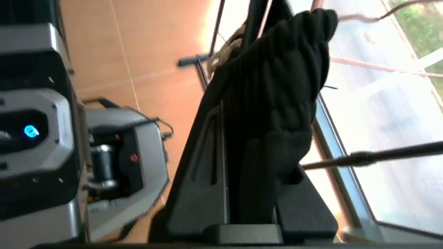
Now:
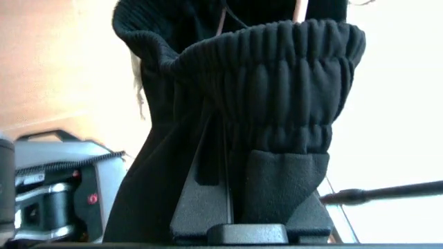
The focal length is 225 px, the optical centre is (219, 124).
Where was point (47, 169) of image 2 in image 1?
[95, 133]
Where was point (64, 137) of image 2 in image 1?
[106, 105]
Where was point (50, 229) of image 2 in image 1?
[100, 181]
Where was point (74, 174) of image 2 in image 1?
[117, 138]
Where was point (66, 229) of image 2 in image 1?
[112, 182]
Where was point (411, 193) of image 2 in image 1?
[409, 154]
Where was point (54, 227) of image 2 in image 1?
[103, 180]
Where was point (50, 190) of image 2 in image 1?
[98, 149]
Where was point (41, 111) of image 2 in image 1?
[84, 82]
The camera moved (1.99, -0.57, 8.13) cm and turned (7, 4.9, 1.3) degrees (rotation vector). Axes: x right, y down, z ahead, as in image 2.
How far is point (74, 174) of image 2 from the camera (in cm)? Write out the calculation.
Same point in image 1: (117, 138)
Lens distortion: small
With the camera's turn undone = (117, 138) rotated by (-7, -4.9, -1.3) degrees = (92, 170)
Disparity in x = 92 - 74 = 18 px
Pixels from centre = 92 - 219 = -127 px
Depth = (focal length * move right - pixels from centre * move ahead) / disparity = (225 * 1.99 - (-127) * 8.13) / 18 = (447.75 - (-1032.51)) / 18 = 1480.26 / 18 = 82.2 cm
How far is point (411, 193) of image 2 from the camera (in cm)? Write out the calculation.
Same point in image 1: (409, 154)
Lens distortion: small
With the camera's turn undone = (409, 154) rotated by (-7, -4.9, -1.3) degrees = (383, 176)
Disparity in x = 383 - 411 = -28 px
Pixels from centre = 383 - 219 = 164 px
Depth = (focal length * move right - pixels from centre * move ahead) / disparity = (225 * 1.99 - 164 * 8.13) / (-28) = (447.75 - 1333.32) / (-28) = -885.57 / (-28) = 31.6 cm
